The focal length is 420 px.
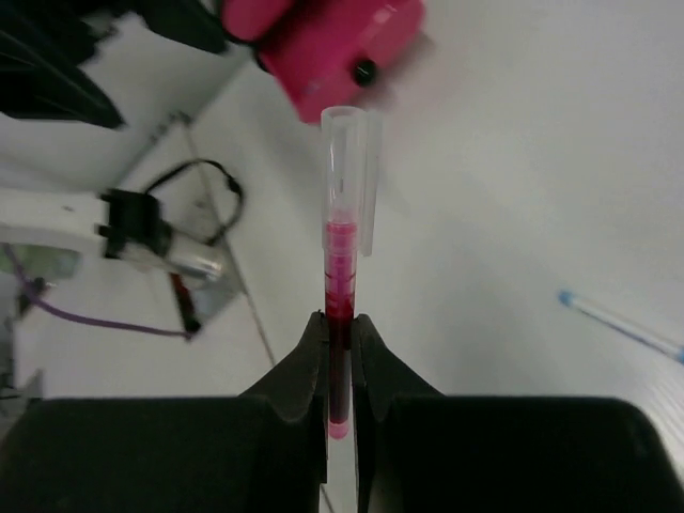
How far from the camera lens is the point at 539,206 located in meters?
0.399

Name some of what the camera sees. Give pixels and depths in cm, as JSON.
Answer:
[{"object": "red pen", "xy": [340, 257], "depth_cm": 12.0}]

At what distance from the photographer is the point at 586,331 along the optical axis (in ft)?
1.155

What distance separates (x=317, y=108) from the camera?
1.593 ft

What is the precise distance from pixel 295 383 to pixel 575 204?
375mm

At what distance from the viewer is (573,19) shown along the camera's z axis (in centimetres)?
42.8

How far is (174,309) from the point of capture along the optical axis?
0.645 m

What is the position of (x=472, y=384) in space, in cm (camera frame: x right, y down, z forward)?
(11.4, 11.4, 39.0)

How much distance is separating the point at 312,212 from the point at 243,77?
32.6 centimetres

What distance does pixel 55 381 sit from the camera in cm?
78.1

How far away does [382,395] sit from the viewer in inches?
3.07

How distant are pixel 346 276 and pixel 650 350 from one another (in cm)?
31.7

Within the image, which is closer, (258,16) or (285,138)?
(258,16)

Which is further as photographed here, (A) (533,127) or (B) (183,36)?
(A) (533,127)

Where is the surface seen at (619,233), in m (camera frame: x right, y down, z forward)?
(0.231, -0.024, 0.358)

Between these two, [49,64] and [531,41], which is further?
[531,41]

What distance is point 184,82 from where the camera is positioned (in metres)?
0.779

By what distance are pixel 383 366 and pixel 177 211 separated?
0.682 meters
